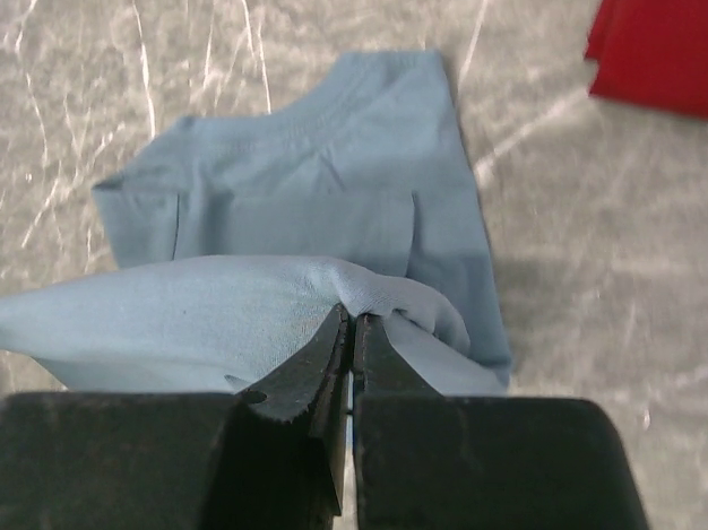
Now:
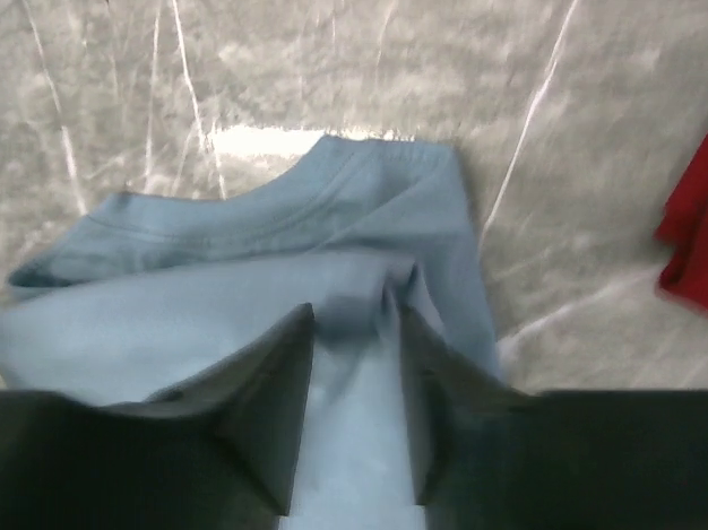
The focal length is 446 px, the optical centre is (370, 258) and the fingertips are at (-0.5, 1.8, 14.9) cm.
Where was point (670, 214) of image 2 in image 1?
[593, 38]
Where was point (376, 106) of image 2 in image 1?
out of view
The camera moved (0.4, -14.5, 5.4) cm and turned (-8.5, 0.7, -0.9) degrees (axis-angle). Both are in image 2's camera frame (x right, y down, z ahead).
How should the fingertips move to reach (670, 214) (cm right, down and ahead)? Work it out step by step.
Match in image 1: (593, 38)
Lens distortion: small
With the camera's turn undone = (593, 38) rotated by (8.5, -0.7, 0.9) degrees = (610, -46)
Disparity in y = -46 - 214 = -260 px
Pixels from centre = -46 - 258 = -304 px
Depth = (focal length * move down - pixels from centre * move ahead) / disparity = (446 * (-14.5) - (-304) * 5.4) / (-260) = (-6467 - (-1641.6)) / (-260) = -4825.4 / (-260) = 18.6 cm
Right of the camera ~ 12.7 cm
Down from the camera ~ -1.9 cm
From the fingertips = (right, down, depth) - fingertips = (12.7, -1.9, 18.6) - (-0.5, 1.8, 14.9) = (13.2, -3.7, 3.7) cm
If I closed now, would that point be between the fingertips? no
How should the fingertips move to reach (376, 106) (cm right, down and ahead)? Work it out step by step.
Match in image 1: out of view, so can't triangulate
Estimated depth ~ 21.5 cm
Right of the camera = (x - centre x) * depth / focal length = (376 - 370) * 21.5 / 446 = 0.3 cm
Down from the camera = (y - centre y) * depth / focal length = (106 - 258) * 21.5 / 446 = -7.3 cm
From the fingertips = (right, down, depth) - fingertips = (0.3, -7.3, 21.5) - (-0.5, 1.8, 14.9) = (0.8, -9.1, 6.6) cm
If I closed now, would that point be between the fingertips? no
